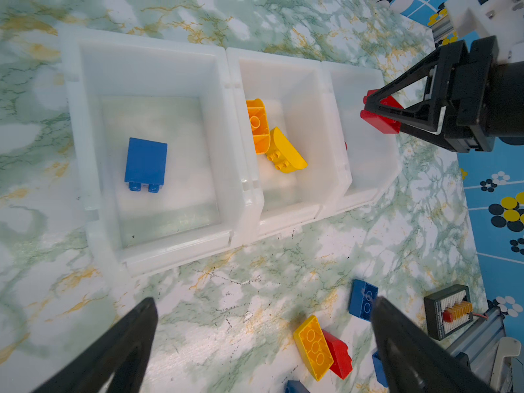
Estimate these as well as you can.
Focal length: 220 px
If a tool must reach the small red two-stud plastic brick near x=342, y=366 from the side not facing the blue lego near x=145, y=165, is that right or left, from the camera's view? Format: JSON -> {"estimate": "right"}
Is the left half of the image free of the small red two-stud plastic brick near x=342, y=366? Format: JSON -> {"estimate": "yes"}
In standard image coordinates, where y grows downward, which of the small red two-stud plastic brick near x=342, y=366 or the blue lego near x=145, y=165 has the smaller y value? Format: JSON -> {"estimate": "the blue lego"}
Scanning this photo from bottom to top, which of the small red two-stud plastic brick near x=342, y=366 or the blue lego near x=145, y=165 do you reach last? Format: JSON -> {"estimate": "the blue lego"}
